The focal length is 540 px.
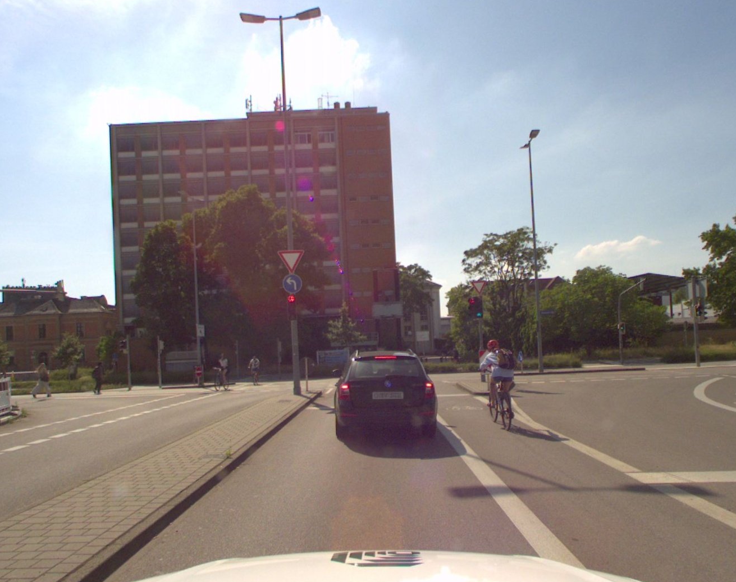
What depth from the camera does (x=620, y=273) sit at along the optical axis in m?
48.2

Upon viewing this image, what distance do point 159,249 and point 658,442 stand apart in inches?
2099

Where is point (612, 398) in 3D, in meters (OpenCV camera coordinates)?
(6.55, 2.86, 14.40)

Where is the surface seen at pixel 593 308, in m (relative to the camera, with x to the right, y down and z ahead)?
(18.27, 1.52, 44.33)

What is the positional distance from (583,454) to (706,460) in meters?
1.46

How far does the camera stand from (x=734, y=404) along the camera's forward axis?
12383 millimetres

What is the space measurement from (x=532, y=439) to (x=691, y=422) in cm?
362

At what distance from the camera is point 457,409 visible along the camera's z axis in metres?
12.6

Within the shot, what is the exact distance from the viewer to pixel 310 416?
11965 millimetres

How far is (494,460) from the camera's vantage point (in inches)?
273

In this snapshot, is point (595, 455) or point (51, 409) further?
point (51, 409)

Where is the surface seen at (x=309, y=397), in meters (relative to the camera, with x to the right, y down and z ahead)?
(-1.76, 3.14, 15.90)

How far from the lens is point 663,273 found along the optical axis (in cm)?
7443

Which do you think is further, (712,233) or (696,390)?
(712,233)

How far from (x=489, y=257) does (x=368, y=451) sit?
224 ft

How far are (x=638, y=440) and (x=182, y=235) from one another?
2090 inches

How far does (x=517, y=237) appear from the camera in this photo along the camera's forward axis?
70.7m

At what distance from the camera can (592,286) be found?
152ft

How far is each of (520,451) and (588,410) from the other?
5.29m

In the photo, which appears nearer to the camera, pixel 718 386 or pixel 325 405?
pixel 325 405

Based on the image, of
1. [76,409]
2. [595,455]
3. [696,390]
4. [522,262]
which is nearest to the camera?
[595,455]

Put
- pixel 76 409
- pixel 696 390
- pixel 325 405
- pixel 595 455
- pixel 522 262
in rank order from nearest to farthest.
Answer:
pixel 595 455 → pixel 325 405 → pixel 696 390 → pixel 76 409 → pixel 522 262

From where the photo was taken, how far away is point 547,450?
301 inches
